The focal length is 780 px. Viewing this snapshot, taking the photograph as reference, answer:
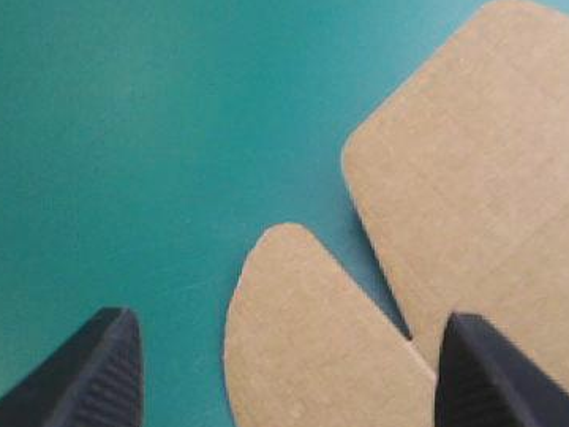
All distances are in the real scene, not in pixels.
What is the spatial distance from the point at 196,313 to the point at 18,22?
0.24 m

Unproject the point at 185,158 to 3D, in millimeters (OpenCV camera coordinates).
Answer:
(-58, -32, 455)

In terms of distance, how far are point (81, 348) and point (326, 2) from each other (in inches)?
16.49

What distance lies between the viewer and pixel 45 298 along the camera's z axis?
0.43 metres

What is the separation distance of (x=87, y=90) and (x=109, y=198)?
7.7 cm

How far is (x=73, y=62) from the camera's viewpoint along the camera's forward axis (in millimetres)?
490

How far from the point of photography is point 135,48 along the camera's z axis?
48.9 centimetres

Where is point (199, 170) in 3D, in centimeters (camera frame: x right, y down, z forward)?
(-4.9, -2.5, 45.1)

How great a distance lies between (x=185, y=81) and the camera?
475mm

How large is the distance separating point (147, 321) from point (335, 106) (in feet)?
0.54

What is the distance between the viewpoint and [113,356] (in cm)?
10.5

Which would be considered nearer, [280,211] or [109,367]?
[109,367]

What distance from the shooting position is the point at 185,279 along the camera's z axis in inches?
16.82

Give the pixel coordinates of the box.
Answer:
(566, 230)

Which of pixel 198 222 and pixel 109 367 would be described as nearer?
pixel 109 367

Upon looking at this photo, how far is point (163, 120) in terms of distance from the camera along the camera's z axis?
18.36 inches

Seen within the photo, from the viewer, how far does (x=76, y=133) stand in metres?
0.47
